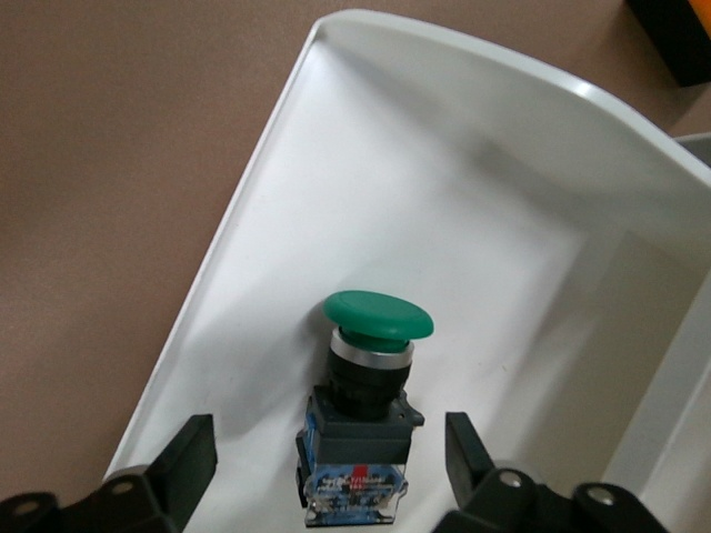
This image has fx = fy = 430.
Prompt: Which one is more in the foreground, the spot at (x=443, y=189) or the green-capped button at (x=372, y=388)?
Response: The green-capped button.

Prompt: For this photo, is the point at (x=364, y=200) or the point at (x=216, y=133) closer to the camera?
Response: The point at (x=364, y=200).

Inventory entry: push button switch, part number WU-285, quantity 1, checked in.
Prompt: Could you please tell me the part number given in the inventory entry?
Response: The part number given is WU-285.

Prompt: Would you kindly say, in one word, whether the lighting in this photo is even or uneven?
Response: Uneven

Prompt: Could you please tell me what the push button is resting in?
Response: A white bin

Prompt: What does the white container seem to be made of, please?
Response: Smooth plastic

